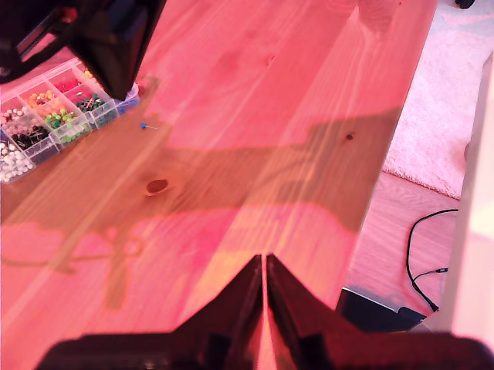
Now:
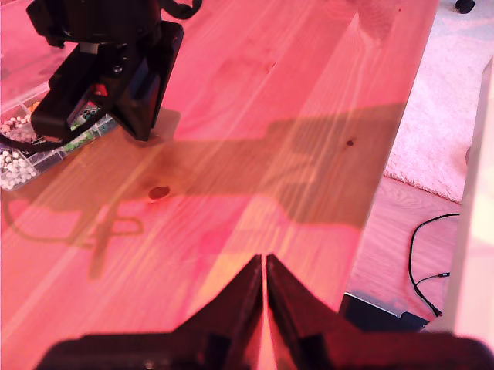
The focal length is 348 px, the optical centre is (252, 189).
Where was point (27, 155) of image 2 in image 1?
[23, 147]
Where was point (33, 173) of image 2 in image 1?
[30, 166]
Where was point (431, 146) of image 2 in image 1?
[430, 142]
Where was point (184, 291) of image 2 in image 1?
[181, 285]
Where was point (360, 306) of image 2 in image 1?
[358, 301]
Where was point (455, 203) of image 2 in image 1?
[453, 198]
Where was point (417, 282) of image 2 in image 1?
[414, 277]
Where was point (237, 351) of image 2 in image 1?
on the gripper
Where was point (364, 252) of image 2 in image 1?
[362, 247]
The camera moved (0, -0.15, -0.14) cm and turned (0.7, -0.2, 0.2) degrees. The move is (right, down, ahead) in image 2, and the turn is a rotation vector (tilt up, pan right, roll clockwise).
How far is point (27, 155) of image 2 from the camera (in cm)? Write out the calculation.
Match in image 1: (23, 147)
Lens distortion: small
Corrected for the turn = (23, 147) rotated by (-0.7, 0.2, -0.2) degrees = (25, 152)
Disparity in y = 152 - 155 = -3 px, too small to triangulate
Depth by eye ~ 26.1 cm
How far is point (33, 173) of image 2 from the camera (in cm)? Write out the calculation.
Match in image 1: (30, 166)
Lens distortion: small
Corrected for the turn = (30, 166) rotated by (-0.7, 0.2, -0.2) degrees = (32, 171)
Disparity in y = 171 - 173 = -2 px, too small to triangulate
Depth by eye ~ 25.9 cm
